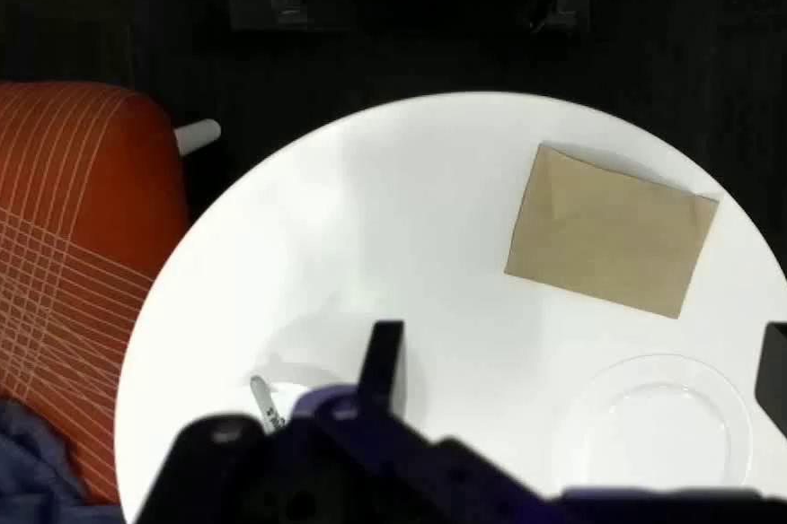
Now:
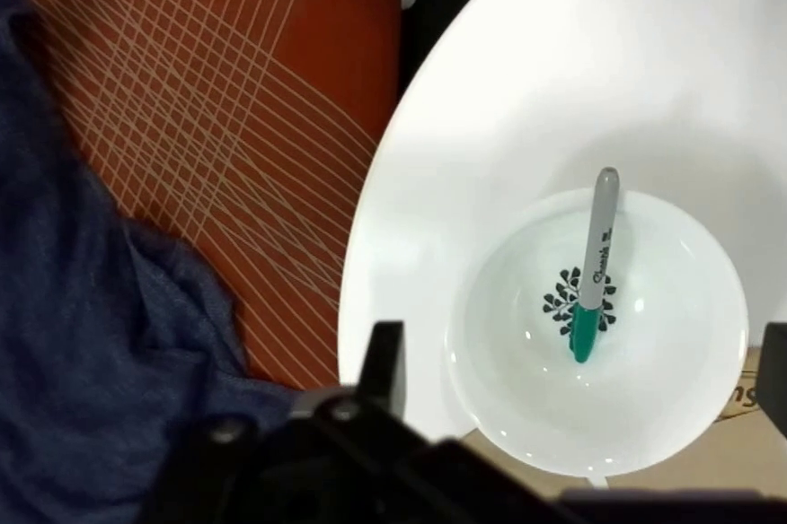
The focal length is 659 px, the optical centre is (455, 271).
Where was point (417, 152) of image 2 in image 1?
[154, 356]
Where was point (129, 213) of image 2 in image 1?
out of view
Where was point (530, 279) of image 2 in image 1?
hidden
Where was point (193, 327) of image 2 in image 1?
[32, 472]
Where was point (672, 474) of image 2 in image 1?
out of view
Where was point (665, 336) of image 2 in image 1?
hidden
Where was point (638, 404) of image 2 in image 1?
hidden
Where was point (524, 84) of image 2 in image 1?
[221, 301]
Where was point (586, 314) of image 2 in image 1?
hidden
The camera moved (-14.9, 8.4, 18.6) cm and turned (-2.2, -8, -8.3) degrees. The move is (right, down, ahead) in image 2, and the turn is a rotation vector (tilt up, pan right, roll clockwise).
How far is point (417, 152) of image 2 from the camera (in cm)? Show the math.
In image 1: (154, 356)
Lens distortion: small
Corrected for the turn = (154, 356) rotated by (2.2, 8, 8.3) degrees = (253, 291)
Disparity in x = 253 - 417 = -164 px
Pixels from centre = 253 - 455 = -202 px
Depth = (focal length * move right - pixels from centre * move ahead) / disparity = (659 * (-14.9) - (-202) * 18.6) / (-164) = (-9819.1 - (-3757.2)) / (-164) = -6061.9 / (-164) = 37.0 cm
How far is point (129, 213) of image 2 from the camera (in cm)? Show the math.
In image 1: out of view, so can't triangulate
Depth: about 66.5 cm
